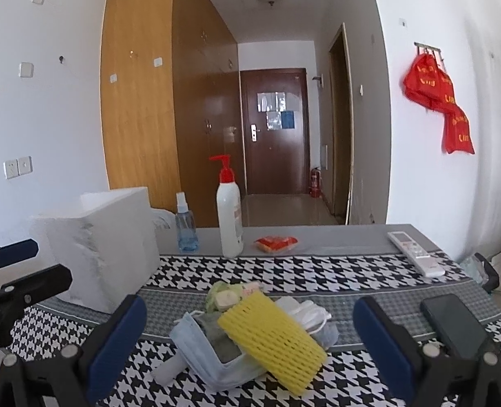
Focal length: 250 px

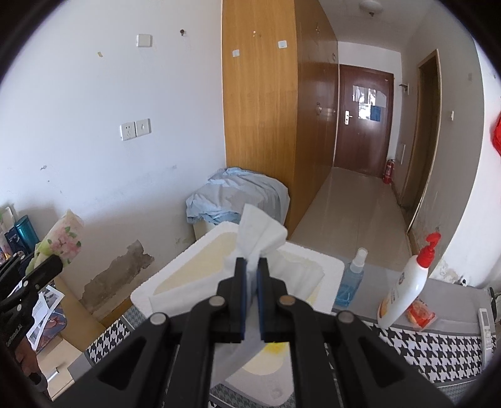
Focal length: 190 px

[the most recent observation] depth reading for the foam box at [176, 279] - 19 centimeters
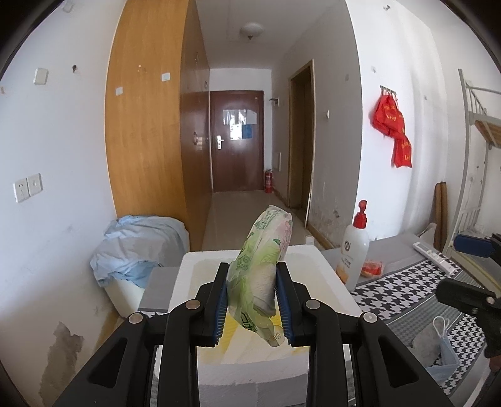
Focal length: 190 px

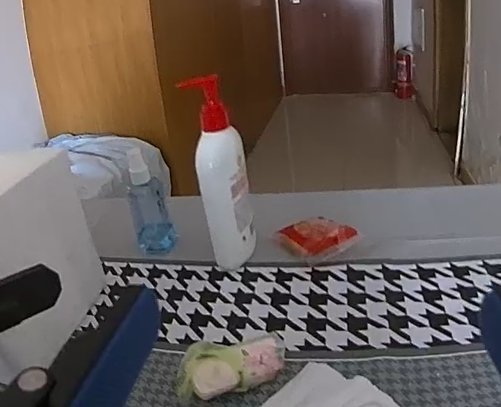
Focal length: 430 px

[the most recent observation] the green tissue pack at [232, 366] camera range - 30 centimeters
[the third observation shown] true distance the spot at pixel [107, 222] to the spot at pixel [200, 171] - 117 centimeters
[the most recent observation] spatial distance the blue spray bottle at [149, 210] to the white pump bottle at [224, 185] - 12 centimeters
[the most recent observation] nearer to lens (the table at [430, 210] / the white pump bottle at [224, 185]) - The white pump bottle
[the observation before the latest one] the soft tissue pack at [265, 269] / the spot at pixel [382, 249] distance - 57 centimeters
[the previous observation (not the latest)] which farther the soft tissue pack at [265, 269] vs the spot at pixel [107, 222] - The spot at pixel [107, 222]
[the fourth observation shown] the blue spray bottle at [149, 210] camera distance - 47 centimeters
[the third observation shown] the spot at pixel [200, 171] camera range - 201 centimeters
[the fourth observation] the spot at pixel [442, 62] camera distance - 242 centimeters
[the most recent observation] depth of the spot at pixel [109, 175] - 132 centimeters
